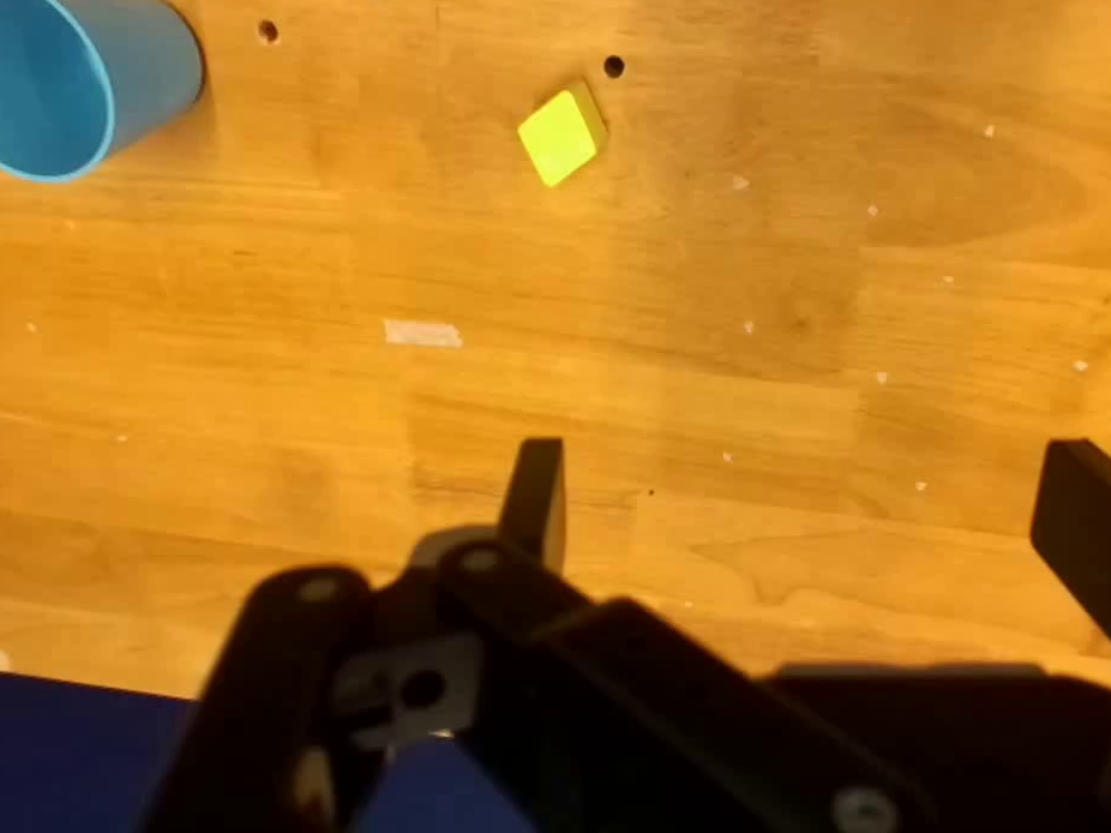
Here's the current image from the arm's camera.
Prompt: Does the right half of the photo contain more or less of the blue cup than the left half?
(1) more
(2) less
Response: 2

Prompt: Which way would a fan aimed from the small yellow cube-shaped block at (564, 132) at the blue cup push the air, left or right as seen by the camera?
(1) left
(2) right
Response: 1

